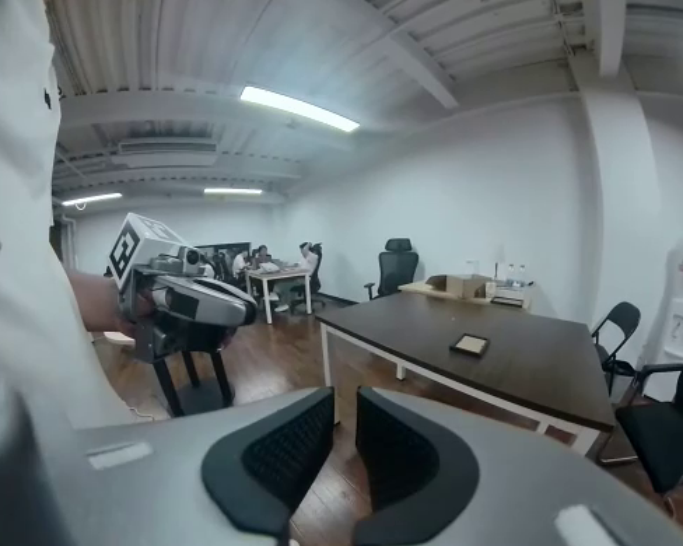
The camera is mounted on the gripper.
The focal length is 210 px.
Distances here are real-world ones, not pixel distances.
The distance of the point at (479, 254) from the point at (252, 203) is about 4.46 m.
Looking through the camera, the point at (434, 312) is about 0.97 m away.
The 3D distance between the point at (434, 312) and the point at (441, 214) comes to 1.56 m.
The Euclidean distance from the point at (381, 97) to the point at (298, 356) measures 2.85 m.
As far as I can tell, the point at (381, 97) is 2.01 m from the camera.
